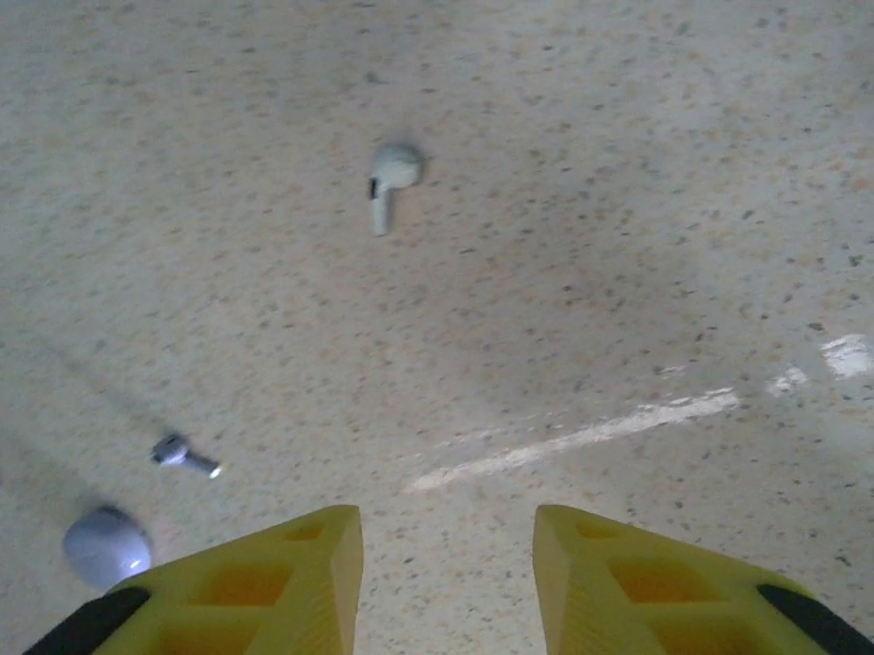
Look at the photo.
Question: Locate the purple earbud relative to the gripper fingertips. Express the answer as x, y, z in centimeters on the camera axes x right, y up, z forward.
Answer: (-12.9, -2.7, 17.4)

